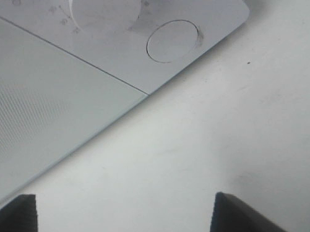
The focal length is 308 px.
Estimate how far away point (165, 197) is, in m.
0.227
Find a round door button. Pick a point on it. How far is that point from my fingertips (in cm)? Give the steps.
Where the fingertips would meet: at (123, 216), depth ≈ 12.0 cm
Round door button: at (172, 40), depth ≈ 21.4 cm
Ahead = object depth − fingertip depth = 21.4 − 12.0 = 9.4 cm
Right of the fingertips ≈ 3.4 cm
Down from the fingertips ≈ -9.8 cm
Distance = √(ahead² + right² + down²) = √(9.4² + 3.4² + (-9.8)²) = 14.0 cm
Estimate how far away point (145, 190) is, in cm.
24.1
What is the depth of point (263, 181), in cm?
18.5
